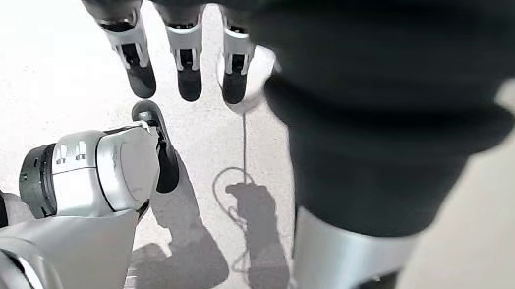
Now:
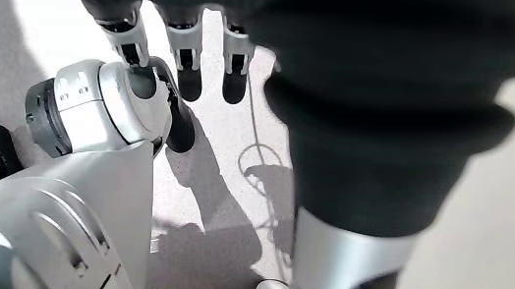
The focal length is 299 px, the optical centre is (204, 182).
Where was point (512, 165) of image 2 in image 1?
[463, 250]
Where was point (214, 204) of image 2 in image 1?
[191, 244]
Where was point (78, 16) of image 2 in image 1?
[77, 55]
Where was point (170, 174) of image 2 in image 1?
[150, 212]
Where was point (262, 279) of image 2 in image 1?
out of view
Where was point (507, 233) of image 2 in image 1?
out of view
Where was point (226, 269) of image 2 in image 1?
out of view
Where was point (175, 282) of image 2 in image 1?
out of view
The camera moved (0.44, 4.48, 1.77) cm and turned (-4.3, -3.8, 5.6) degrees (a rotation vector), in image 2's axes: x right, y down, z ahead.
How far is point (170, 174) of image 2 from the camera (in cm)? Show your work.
Match in image 1: (150, 212)
Lens distortion: small
Corrected for the turn = (150, 212) rotated by (4.3, 3.8, -5.6) degrees = (173, 193)
Parallax in y = 193 - 174 = 19 px
Pixels from centre = 193 - 182 = 11 px
Depth = (focal length * move down - pixels from centre * move ahead) / parallax = (299 * 4.48 - 11 * 1.77) / 19 = (1339.52 - 19.47) / 19 = 1320.05 / 19 = 69.5 cm
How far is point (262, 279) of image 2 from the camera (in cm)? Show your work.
Match in image 1: out of view, so can't triangulate
Depth by eye ≈ 75.5 cm
